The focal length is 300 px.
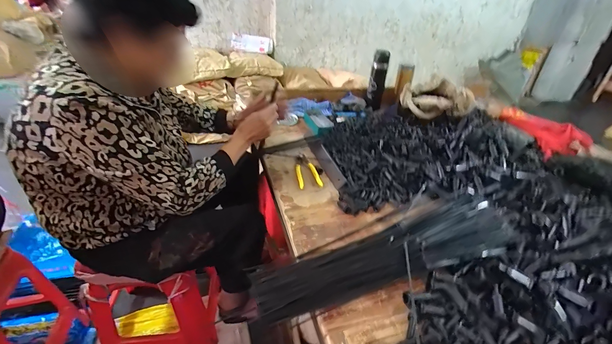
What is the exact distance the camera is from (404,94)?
1095 millimetres

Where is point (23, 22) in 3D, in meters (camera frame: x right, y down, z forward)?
(-1.918, -1.018, 2.062)

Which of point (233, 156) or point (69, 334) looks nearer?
point (233, 156)

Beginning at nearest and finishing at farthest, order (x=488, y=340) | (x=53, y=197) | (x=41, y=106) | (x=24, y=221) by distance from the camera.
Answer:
1. (x=488, y=340)
2. (x=41, y=106)
3. (x=53, y=197)
4. (x=24, y=221)

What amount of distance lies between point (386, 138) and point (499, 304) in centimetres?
56.8

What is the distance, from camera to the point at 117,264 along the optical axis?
789 millimetres

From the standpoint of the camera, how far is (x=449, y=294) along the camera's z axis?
51.3 cm

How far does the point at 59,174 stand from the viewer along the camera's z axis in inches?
25.23

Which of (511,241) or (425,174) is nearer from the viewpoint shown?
(511,241)

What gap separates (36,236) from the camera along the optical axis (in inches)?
53.69

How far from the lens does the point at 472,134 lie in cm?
95.8

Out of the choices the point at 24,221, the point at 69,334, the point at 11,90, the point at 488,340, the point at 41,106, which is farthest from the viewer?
the point at 11,90

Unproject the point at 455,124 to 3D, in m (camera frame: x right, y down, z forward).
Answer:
(0.503, -0.160, 1.017)

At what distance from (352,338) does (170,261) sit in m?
0.530

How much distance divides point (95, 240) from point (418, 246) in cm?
73.8

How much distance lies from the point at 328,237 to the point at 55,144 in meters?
0.574

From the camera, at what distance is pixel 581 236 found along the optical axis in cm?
58.2

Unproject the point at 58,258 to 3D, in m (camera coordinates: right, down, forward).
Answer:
(-1.112, 0.388, 1.365)

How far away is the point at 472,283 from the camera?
20.79 inches

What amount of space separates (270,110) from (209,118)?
251 mm

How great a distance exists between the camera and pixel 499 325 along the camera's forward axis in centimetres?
46.6

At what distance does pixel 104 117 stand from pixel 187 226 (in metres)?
0.396

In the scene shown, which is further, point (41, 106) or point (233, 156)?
point (233, 156)
